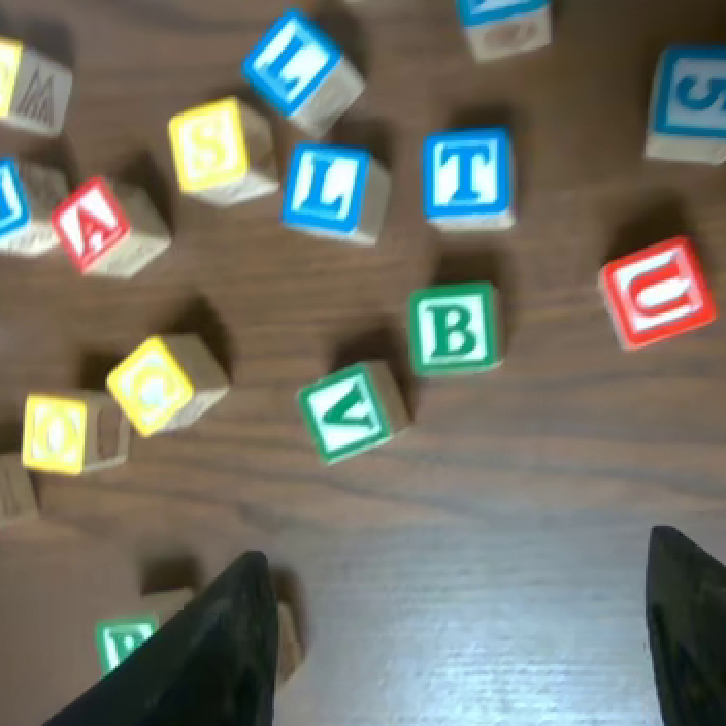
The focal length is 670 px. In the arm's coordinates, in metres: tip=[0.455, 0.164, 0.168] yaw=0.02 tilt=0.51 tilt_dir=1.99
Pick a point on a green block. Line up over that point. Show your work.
Green block: pixel (454, 310)
Where the gripper would land: (536, 456)
Gap right in the image ≈ -0.026 m
Gap up in the image ≈ 0.055 m
Image right, in the arm's axes = (cos(yaw), sin(yaw)) = (cos(0.02), sin(0.02)) = (1.000, 0.020)
Image up, in the arm's axes = (-sin(yaw), cos(yaw)) = (-0.020, 1.000)
Move = gap right · image right + gap up · image up = -0.026 · (1.000, 0.020) + 0.055 · (-0.020, 1.000) = (-0.027, 0.054) m
New position = tip + move = (0.455, 0.164) + (-0.027, 0.054) = (0.428, 0.218) m
Distance to move = √((-0.027)² + 0.054²) = 0.060 m
Lined up already (within 0.02 m)? 0.060 ≥ 0.02, so no
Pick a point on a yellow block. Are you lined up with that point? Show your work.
Yellow block: pixel (207, 135)
Where the gripper would land: (536, 456)
Gap right in the image ≈ -0.124 m
Gap up in the image ≈ 0.124 m
Image right, in the arm's axes = (cos(yaw), sin(yaw)) = (cos(0.02), sin(0.02)) = (1.000, 0.020)
Image up, in the arm's axes = (-sin(yaw), cos(yaw)) = (-0.020, 1.000)
Move = gap right · image right + gap up · image up = -0.124 · (1.000, 0.020) + 0.124 · (-0.020, 1.000) = (-0.126, 0.122) m
New position = tip + move = (0.455, 0.164) + (-0.126, 0.122) = (0.329, 0.286) m
Distance to move = √((-0.126)² + 0.122²) = 0.175 m
Lined up (within 0.02 m)? 0.175 ≥ 0.02, so no
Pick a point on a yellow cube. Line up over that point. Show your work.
Yellow cube: pixel (170, 378)
Where the gripper would land: (536, 456)
Gap right in the image ≈ -0.140 m
Gap up in the image ≈ 0.030 m
Image right, in the arm's axes = (cos(yaw), sin(yaw)) = (cos(0.02), sin(0.02)) = (1.000, 0.020)
Image up, in the arm's axes = (-sin(yaw), cos(yaw)) = (-0.020, 1.000)
Move = gap right · image right + gap up · image up = -0.140 · (1.000, 0.020) + 0.030 · (-0.020, 1.000) = (-0.141, 0.027) m
New position = tip + move = (0.455, 0.164) + (-0.141, 0.027) = (0.314, 0.191) m
Distance to move = √((-0.141)² + 0.027²) = 0.144 m
Lined up already (within 0.02 m)? 0.144 ≥ 0.02, so no
